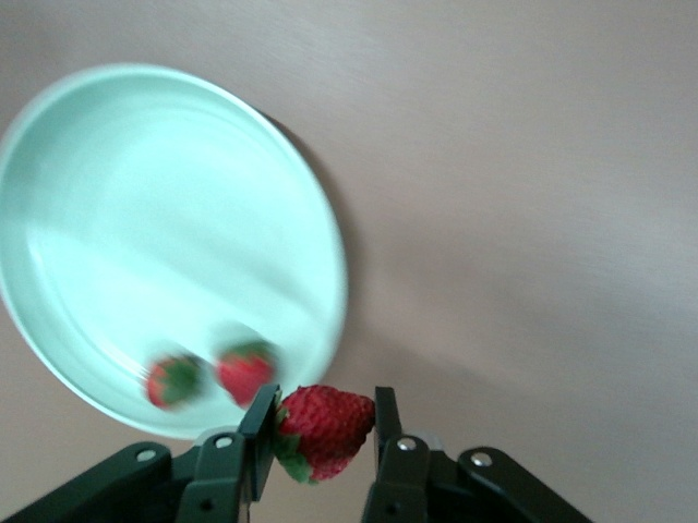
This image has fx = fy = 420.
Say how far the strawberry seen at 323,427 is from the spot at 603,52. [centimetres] Roughly 20 cm.
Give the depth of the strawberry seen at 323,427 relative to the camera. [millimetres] The strawberry seen at 323,427 sits about 133 mm away.
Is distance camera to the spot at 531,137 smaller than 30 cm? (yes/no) Yes
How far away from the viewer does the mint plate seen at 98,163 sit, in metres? It's roughly 0.23 m from the lens.
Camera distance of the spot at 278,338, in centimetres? Somewhere near 24 cm.
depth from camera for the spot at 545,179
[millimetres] Around 202 mm.
